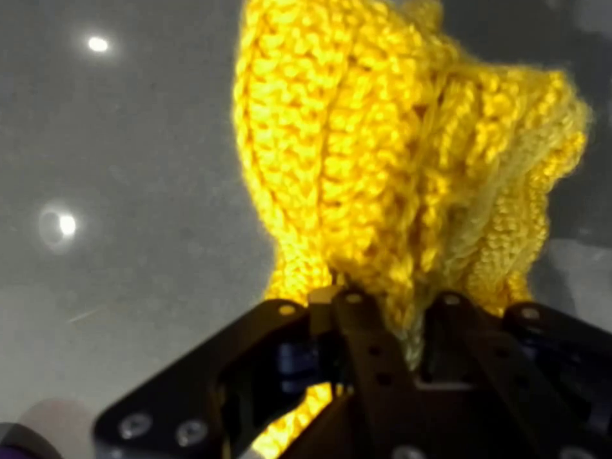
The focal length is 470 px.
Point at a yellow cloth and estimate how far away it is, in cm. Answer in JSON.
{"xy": [411, 144], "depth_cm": 12.8}
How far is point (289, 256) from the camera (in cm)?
15.2
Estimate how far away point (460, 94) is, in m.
0.130
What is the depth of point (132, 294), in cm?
33.8
